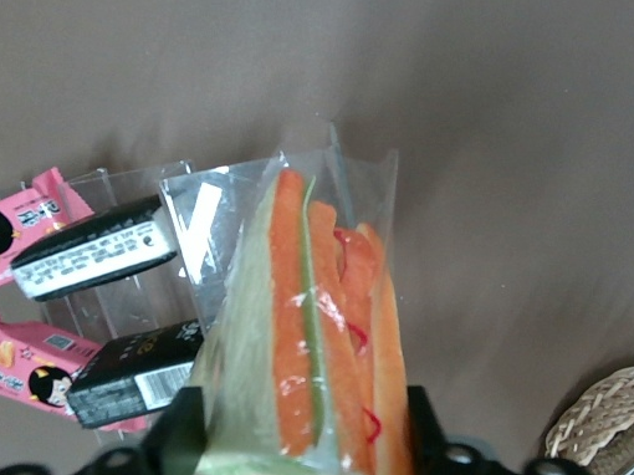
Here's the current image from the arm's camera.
[request] how far between the surface at (x=541, y=204) and the surface at (x=328, y=394)
(in centimetres)
[reply] 28.3
[request] How far is the surface at (x=318, y=315) away from the surface at (x=530, y=151)? (in centimetres)
[reply] 26.1
[request] Estimate how far the surface at (x=110, y=254) lies from the surface at (x=444, y=55) in the physical scene. (in centimetres)
[reply] 24.6
[request] how far past the surface at (x=110, y=254) is the surface at (x=530, y=151), depth-wise
(in centimetres)
[reply] 11.5
[request] Hey, which is nearer the camera, the surface at (x=318, y=315) or the surface at (x=185, y=255)?
[reply] surface at (x=318, y=315)
